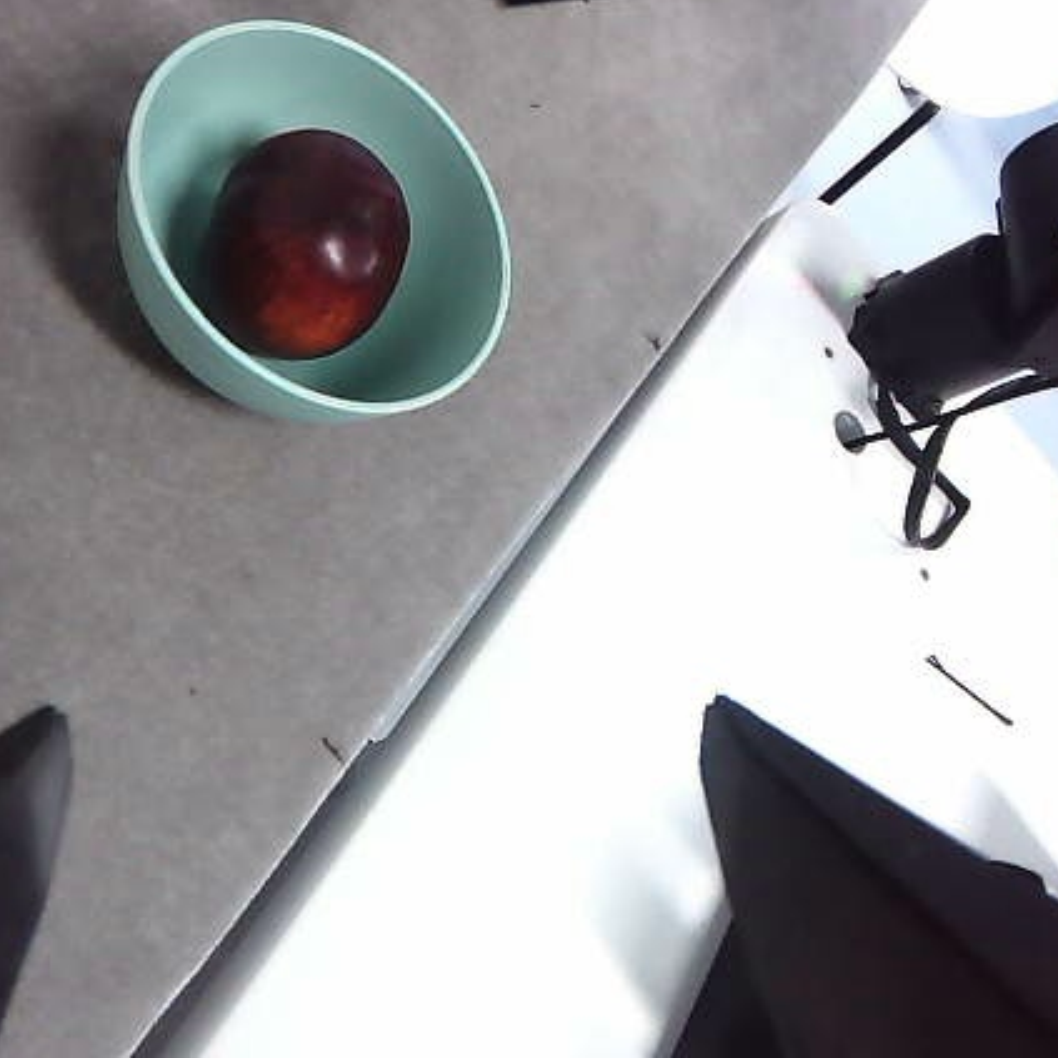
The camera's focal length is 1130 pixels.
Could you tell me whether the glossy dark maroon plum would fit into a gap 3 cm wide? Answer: no
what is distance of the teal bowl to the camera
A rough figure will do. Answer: approximately 34 cm
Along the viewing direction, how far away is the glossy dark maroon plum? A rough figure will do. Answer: approximately 31 cm
